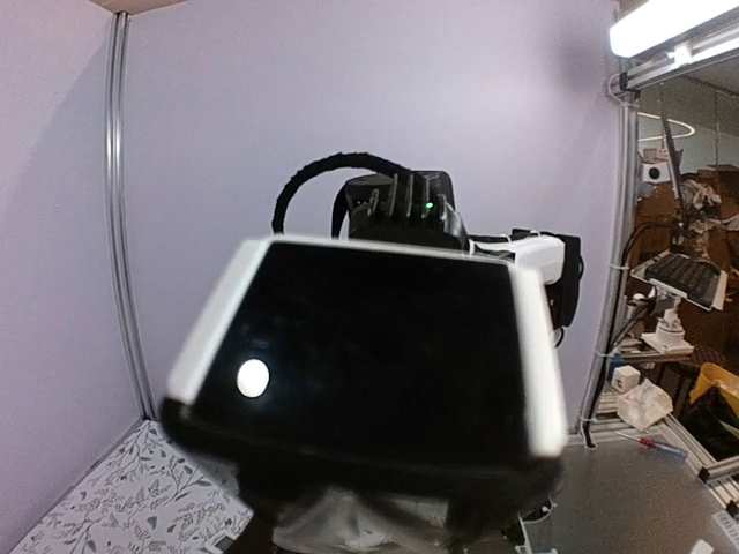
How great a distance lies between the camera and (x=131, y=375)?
790 millimetres

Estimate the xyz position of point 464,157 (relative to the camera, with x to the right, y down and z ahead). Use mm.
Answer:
(172, -201, 657)

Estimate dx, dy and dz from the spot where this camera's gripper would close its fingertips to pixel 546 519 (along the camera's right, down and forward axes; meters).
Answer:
(0.298, 0.360, 0.425)

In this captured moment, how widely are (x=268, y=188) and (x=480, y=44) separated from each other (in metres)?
0.47

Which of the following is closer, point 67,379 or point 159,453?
point 67,379

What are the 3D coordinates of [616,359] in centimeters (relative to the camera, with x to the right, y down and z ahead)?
(69.9, 24.5, 93.7)

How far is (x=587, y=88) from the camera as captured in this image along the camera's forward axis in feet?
1.97

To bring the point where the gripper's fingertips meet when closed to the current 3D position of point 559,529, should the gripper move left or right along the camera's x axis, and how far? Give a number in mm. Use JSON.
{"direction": "right", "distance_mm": 313}

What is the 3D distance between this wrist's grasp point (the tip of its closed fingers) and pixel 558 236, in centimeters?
43.6

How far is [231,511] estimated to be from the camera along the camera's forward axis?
1.811 feet

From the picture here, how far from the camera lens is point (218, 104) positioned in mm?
671

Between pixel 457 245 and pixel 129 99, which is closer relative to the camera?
pixel 457 245

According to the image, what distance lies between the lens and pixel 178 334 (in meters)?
0.79

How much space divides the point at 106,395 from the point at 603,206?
1.08m

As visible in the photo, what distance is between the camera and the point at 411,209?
114 mm

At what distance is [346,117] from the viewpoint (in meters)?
0.66

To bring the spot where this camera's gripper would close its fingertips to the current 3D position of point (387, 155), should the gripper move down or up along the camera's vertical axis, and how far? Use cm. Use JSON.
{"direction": "up", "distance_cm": 25.7}

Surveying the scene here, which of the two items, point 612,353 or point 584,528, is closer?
point 584,528

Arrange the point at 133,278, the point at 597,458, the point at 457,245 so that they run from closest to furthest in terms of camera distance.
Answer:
1. the point at 457,245
2. the point at 597,458
3. the point at 133,278

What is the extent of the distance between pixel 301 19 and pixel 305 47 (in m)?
0.06

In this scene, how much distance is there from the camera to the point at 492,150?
64.9 cm

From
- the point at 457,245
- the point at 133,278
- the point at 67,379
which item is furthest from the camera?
the point at 133,278

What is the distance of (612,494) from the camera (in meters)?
0.55

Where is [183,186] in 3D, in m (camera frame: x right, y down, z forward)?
(-0.364, -0.170, 0.713)

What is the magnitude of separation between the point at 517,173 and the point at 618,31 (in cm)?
30.8

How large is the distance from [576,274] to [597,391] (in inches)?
16.57

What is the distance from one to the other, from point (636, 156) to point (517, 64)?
28.2cm
